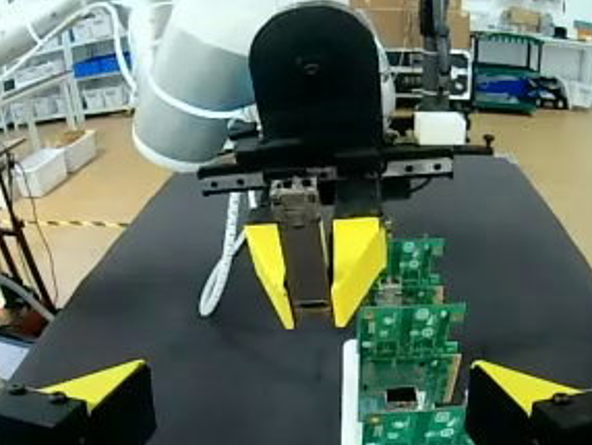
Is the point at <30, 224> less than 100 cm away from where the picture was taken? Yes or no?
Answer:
no
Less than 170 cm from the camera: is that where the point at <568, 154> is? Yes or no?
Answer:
no
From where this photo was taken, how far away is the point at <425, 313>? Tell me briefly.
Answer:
Around 25.0 cm.
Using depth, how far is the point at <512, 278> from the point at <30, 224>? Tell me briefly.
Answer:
Approximately 270.5 cm.
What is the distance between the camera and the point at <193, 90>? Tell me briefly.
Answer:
32.9 cm or so.
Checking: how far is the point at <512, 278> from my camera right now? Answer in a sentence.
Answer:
I'd say 48.9 cm.
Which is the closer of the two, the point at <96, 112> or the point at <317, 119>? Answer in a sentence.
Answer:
The point at <317, 119> is in front.
